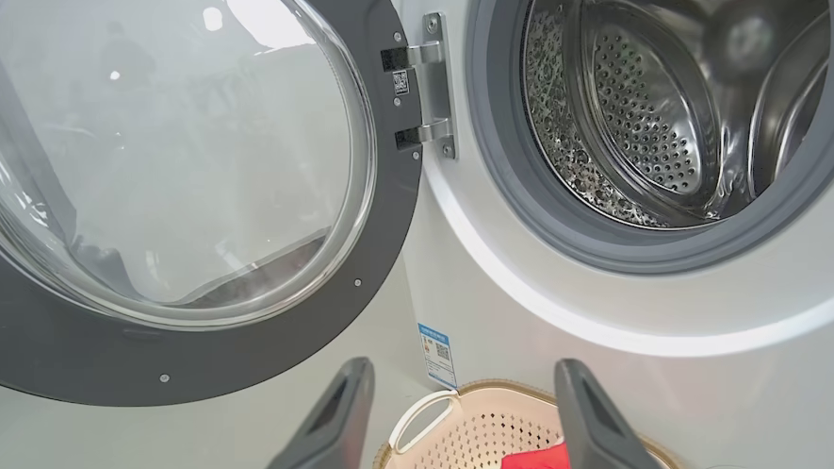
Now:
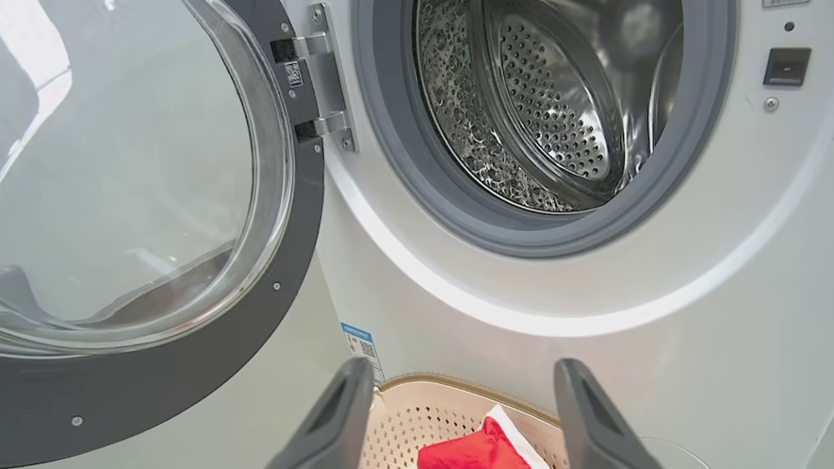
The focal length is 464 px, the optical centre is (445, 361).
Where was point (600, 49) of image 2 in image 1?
[703, 61]
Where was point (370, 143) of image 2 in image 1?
[471, 151]
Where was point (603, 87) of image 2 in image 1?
[702, 99]
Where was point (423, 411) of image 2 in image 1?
[498, 418]
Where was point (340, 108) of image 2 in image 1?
[445, 115]
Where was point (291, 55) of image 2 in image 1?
[403, 63]
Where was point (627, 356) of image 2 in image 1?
[722, 380]
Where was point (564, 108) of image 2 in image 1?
[657, 120]
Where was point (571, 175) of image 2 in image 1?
[658, 188]
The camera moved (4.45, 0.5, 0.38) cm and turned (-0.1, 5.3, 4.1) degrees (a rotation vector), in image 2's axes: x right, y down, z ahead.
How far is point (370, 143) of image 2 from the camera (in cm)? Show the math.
In image 1: (471, 151)
Lens distortion: small
Corrected for the turn = (471, 151) rotated by (0.1, -5.3, -4.1) degrees = (413, 150)
Disparity in x = 413 - 370 = 43 px
Pixels from centre = 413 - 445 = -32 px
Depth = (focal length * move right - pixels from centre * move ahead) / disparity = (464 * 4.45 - (-32) * 0.38) / 43 = (2064.8 - (-12.16)) / 43 = 2076.96 / 43 = 48.3 cm
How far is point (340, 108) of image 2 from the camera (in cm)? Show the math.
In image 1: (445, 115)
Lens distortion: small
Corrected for the turn = (445, 115) rotated by (0.1, -5.3, -4.1) degrees = (384, 115)
Disparity in x = 384 - 340 = 44 px
Pixels from centre = 384 - 445 = -61 px
Depth = (focal length * move right - pixels from centre * move ahead) / disparity = (464 * 4.45 - (-61) * 0.38) / 44 = (2064.8 - (-23.18)) / 44 = 2087.98 / 44 = 47.5 cm
